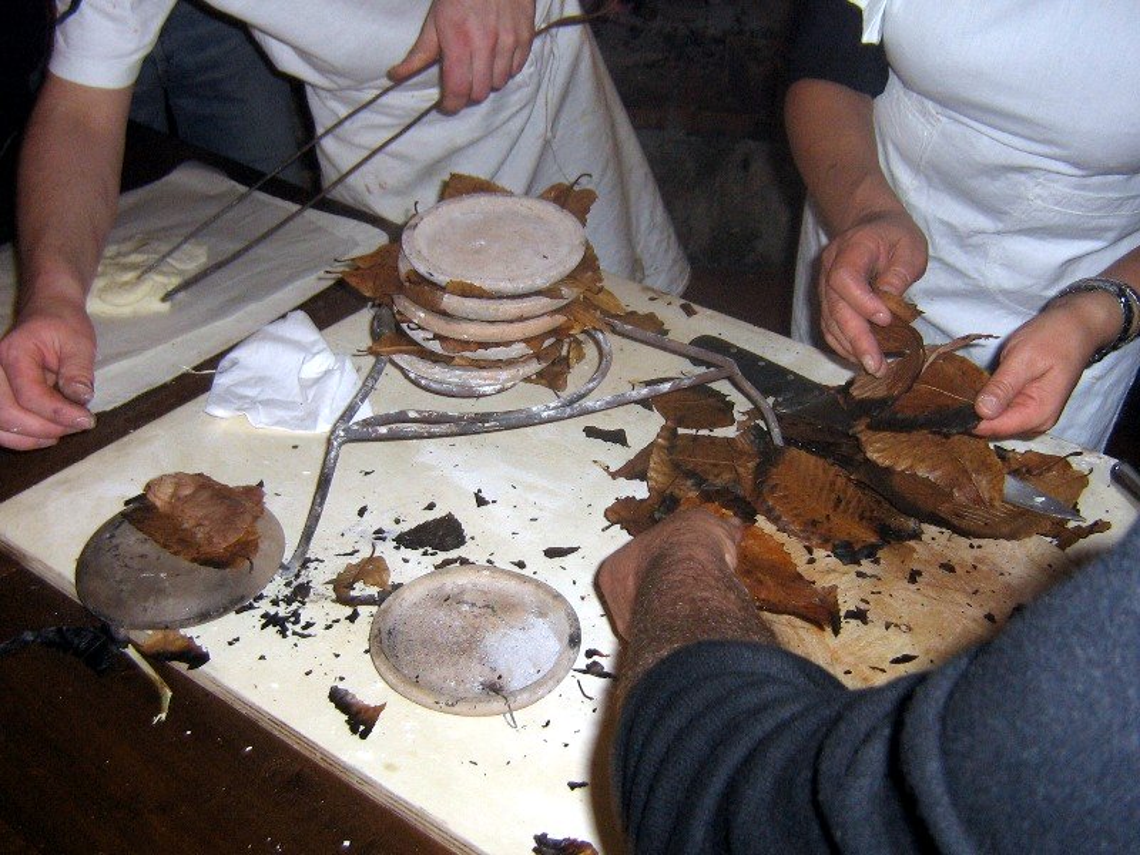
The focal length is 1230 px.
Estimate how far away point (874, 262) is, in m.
1.123
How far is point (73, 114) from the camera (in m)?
1.212
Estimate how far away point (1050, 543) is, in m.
1.051
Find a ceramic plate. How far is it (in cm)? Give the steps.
Position in the image: (167, 579)
Edge pixels: (76, 582), (275, 573)
Span in pixels = √((275 - 76)² + (582 - 573)²) = 199 px
True span ≈ 16.0 cm
Distance = focal length × true span / span in pixels = 1230 × 16.0 / 199 = 98.9 cm
